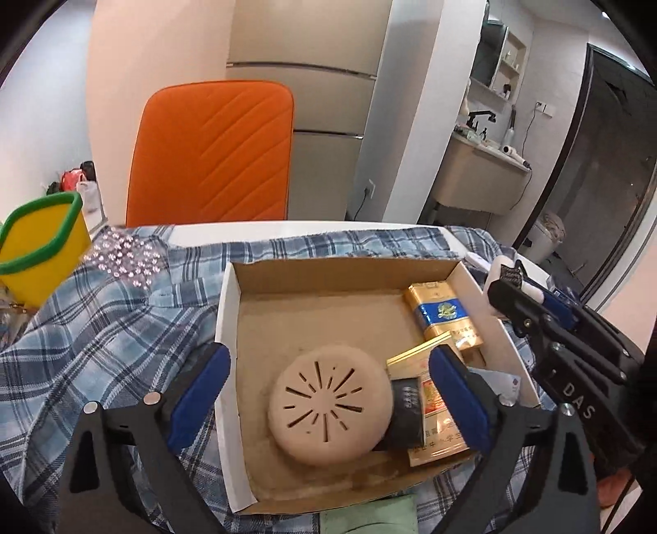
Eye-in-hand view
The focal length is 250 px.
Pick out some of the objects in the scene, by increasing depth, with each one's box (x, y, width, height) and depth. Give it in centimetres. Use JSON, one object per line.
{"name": "cardboard box", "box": [215, 258, 324, 256], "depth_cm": 21.4}
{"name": "gold cigarette pack", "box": [404, 281, 78, 69], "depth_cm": 22.8}
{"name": "orange chair", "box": [126, 81, 168, 146], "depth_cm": 39.8}
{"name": "bathroom sink", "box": [430, 132, 98, 83], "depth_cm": 115.8}

